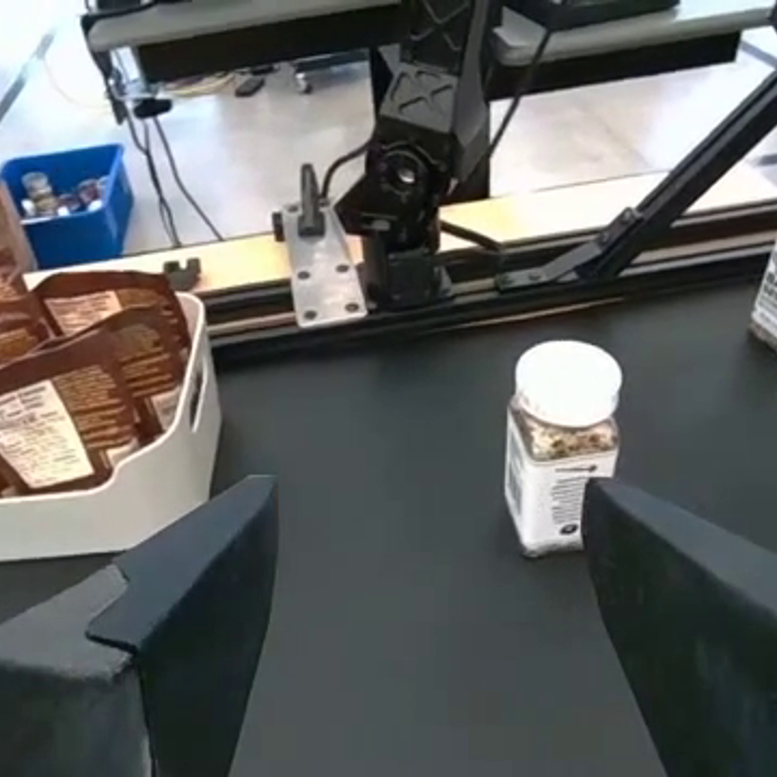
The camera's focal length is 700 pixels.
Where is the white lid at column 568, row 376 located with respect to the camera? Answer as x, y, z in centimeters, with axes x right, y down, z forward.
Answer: (8.7, -0.9, 30.6)
